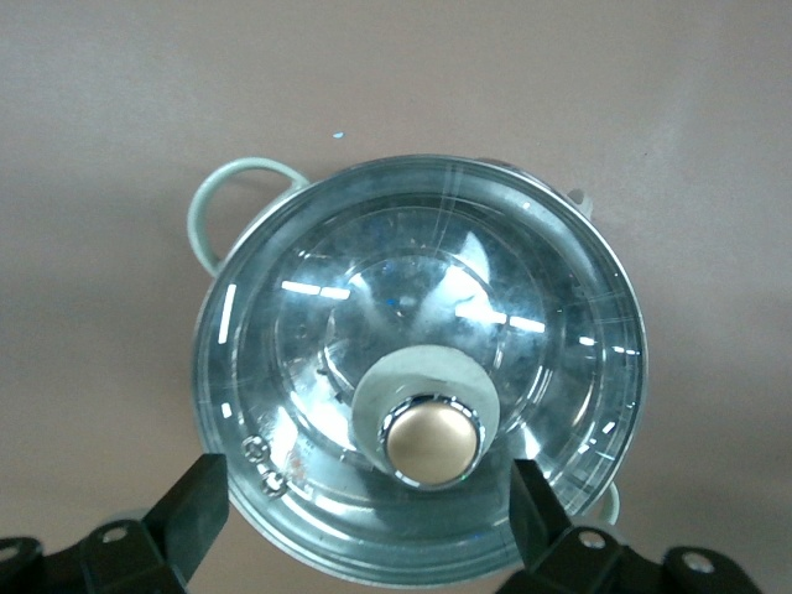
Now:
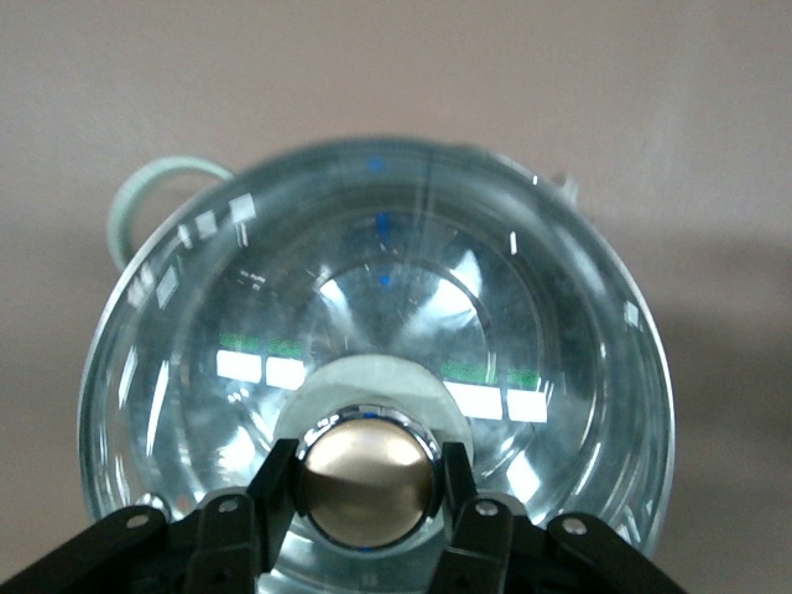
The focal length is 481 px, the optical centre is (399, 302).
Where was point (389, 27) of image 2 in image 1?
[425, 25]
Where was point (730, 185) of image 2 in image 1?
[718, 195]
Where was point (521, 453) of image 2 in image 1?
[521, 417]
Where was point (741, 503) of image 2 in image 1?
[698, 474]
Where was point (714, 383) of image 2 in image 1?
[686, 370]
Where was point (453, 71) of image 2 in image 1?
[481, 71]
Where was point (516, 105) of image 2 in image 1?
[535, 108]
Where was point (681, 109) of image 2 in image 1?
[682, 123]
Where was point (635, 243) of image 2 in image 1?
[629, 241]
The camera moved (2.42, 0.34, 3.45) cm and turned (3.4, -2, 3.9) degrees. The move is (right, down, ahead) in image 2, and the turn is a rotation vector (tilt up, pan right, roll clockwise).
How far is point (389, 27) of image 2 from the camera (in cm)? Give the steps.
Same point in image 1: (425, 25)
Lens distortion: small
Corrected for the turn = (425, 25) rotated by (-3.4, 2, -3.9) degrees = (423, 60)
Disparity in x = 423 - 389 = 34 px
Pixels from centre = 423 - 399 = 24 px
Depth = (focal length * move right - pixels from centre * move ahead) / disparity = (481 * 2.42 - 24 * 3.45) / 34 = (1164.02 - 82.8) / 34 = 1081.22 / 34 = 31.8 cm
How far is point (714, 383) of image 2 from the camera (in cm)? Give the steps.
Same point in image 1: (686, 370)
Lens distortion: small
Corrected for the turn = (686, 370) rotated by (-3.4, 2, -3.9) degrees = (717, 380)
Disparity in x = 717 - 714 = 3 px, too small to triangulate
Estimated depth ≈ 34.9 cm
